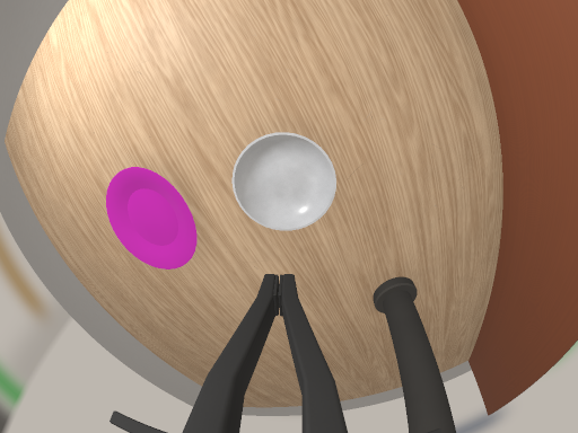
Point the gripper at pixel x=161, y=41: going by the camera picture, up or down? Up
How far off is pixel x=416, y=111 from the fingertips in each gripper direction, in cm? Right: 17.1 centimeters, then up: 10.5 centimeters, then forward: 20.2 centimeters
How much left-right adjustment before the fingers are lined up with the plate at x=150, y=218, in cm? Left: 24.8 centimeters
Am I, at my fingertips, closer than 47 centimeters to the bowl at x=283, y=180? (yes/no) Yes
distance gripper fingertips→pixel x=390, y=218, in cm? 26.7 centimeters
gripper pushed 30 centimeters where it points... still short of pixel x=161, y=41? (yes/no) No
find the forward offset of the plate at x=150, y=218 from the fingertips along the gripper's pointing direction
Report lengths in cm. 22.0 centimeters
